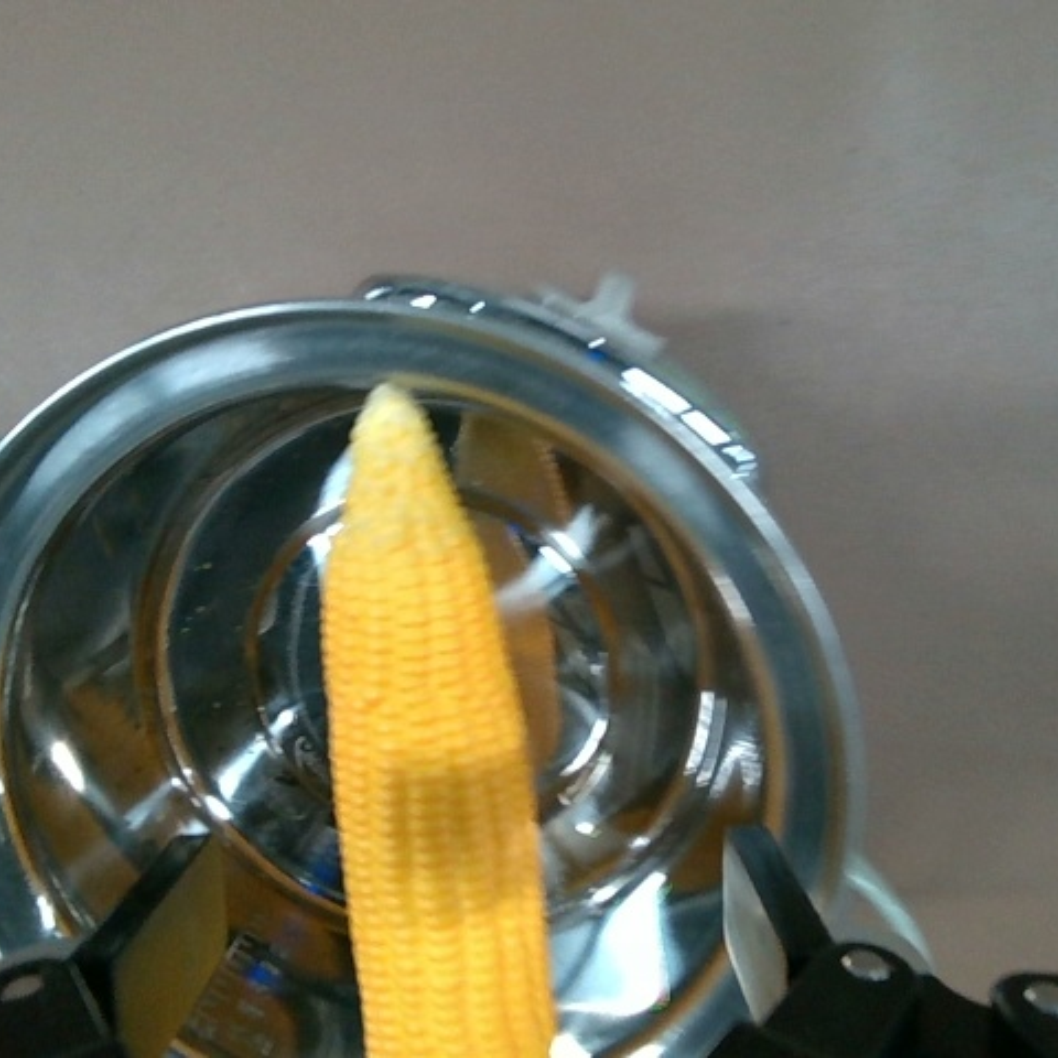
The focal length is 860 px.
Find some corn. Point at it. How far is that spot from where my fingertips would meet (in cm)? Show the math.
Where the fingertips would meet: at (478, 843), depth ≈ 16.4 cm
Corn: at (422, 664), depth ≈ 18.5 cm
Forward = object depth - fingertip depth = 18.5 - 16.4 = 2.1 cm
Right of the fingertips ≈ -1.3 cm
Down from the fingertips ≈ -3.1 cm
Total distance = √(forward² + right² + down²) = √(2.1² + (-1.3)² + (-3.1)²) = 4.0 cm
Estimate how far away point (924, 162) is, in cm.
28.8
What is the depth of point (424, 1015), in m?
0.20
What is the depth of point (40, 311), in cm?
32.8
